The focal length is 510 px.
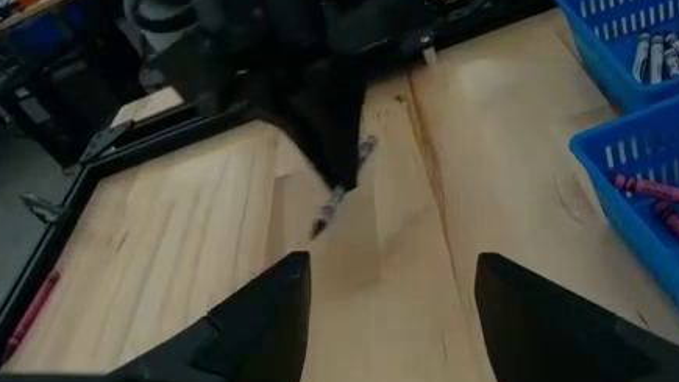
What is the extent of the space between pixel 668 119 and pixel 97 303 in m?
0.446

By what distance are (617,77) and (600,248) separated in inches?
4.43

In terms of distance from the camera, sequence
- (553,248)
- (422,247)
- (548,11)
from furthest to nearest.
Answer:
1. (548,11)
2. (422,247)
3. (553,248)

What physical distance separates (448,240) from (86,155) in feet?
1.620

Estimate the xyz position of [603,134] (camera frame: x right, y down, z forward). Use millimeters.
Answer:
(142, -30, 268)

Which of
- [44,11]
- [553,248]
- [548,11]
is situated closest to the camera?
[553,248]

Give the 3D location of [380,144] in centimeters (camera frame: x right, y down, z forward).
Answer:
(3.5, -4.1, 44.0)

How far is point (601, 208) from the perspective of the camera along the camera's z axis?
0.991ft

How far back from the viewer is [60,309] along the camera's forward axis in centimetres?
45.6

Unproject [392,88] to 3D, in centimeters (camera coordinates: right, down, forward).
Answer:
(5.2, -10.2, 49.8)

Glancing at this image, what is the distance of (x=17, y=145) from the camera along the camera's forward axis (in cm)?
340.7

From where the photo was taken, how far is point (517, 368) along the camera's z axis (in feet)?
0.283

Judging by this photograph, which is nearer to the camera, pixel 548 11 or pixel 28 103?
pixel 548 11

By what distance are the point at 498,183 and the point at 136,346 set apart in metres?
0.292

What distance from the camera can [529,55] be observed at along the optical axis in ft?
1.459

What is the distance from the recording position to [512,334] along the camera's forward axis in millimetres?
87

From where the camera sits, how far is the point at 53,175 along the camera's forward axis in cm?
281.5

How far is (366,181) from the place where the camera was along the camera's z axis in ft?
1.348

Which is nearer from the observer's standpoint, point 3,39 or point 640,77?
point 640,77

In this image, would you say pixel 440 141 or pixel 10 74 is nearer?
pixel 440 141

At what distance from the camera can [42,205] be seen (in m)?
0.556

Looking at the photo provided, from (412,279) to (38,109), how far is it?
2.875 m

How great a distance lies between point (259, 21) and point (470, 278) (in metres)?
0.193
